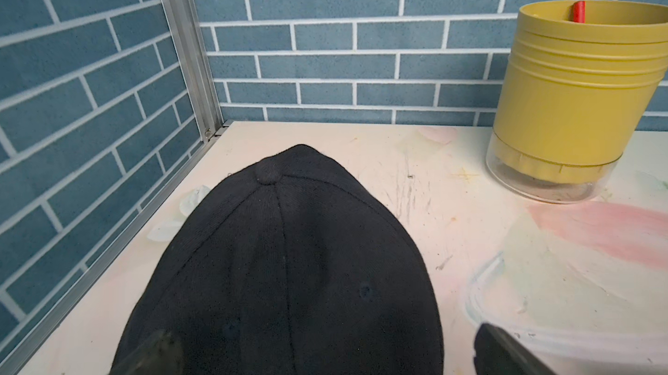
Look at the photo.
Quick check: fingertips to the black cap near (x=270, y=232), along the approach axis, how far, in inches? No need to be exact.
2 inches.
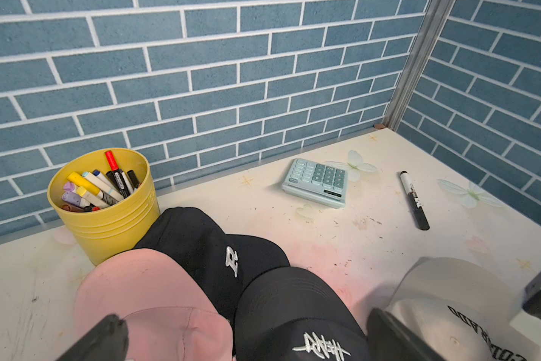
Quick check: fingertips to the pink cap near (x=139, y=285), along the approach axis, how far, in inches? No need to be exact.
5 inches.
